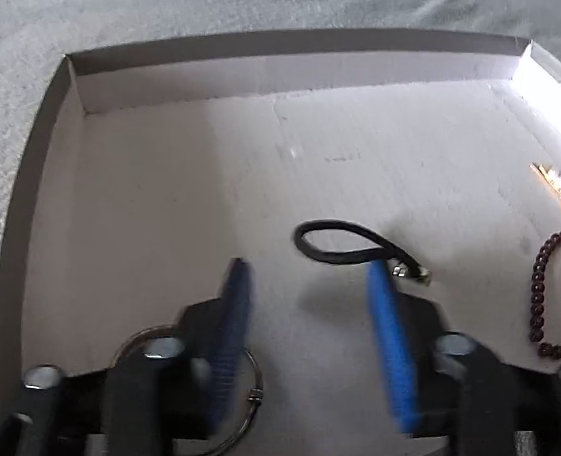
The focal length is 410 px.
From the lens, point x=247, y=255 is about 154 mm away.
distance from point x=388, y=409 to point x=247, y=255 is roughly 74 mm
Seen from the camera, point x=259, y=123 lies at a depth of 198 mm.
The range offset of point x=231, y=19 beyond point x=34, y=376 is 209 mm.
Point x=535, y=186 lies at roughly 187 mm from the camera.
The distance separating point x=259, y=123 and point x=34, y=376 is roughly 157 mm.
